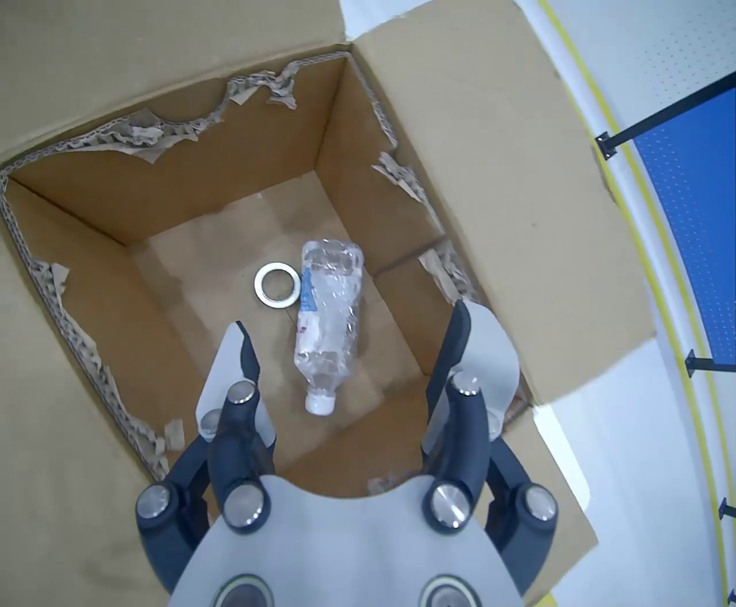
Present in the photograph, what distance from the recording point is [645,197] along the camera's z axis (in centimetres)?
147.9

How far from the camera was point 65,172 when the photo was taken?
15.5cm

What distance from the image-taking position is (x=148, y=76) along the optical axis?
0.14m

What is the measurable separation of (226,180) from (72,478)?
0.798ft

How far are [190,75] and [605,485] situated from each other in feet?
6.82

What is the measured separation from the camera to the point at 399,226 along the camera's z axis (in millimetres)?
243

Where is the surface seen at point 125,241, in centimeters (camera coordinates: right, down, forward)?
(-22.5, -6.2, 26.1)

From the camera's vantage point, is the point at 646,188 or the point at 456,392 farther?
the point at 646,188

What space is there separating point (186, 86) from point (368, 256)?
21.9 centimetres

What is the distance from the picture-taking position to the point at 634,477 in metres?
1.42

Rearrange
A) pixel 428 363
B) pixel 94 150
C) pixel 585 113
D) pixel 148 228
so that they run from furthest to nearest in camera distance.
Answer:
pixel 585 113 → pixel 428 363 → pixel 148 228 → pixel 94 150

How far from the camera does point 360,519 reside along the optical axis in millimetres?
56

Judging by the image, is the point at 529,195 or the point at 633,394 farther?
the point at 633,394

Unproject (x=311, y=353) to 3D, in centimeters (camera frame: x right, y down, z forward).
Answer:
(-4.9, 5.0, 28.6)

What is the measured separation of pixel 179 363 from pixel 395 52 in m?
0.30

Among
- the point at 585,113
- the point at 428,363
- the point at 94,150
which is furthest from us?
the point at 585,113

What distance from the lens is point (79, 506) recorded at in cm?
12.8

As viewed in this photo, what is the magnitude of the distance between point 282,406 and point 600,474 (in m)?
1.81

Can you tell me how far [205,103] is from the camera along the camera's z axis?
0.564 feet

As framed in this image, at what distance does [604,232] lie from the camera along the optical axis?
0.20 m

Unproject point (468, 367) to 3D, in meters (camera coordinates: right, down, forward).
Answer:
(0.034, 0.019, 0.086)

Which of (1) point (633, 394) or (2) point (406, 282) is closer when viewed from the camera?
(2) point (406, 282)

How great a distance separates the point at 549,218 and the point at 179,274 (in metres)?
0.34
